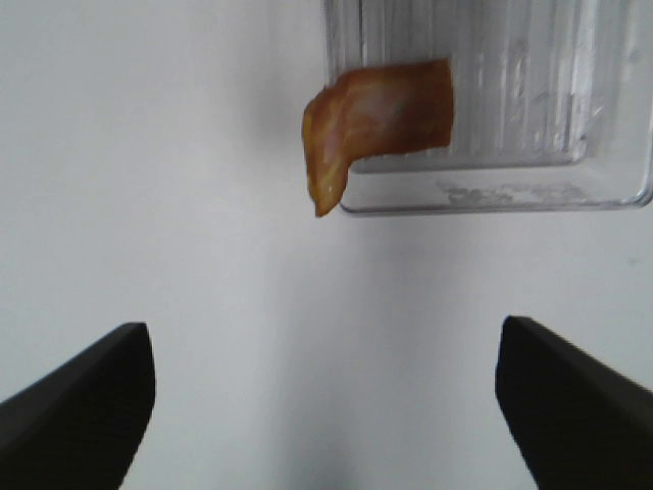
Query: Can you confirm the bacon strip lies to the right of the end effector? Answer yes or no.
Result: yes
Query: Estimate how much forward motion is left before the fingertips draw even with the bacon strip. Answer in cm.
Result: 14.5 centimetres
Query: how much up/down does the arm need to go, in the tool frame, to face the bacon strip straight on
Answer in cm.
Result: up: 3.7 centimetres
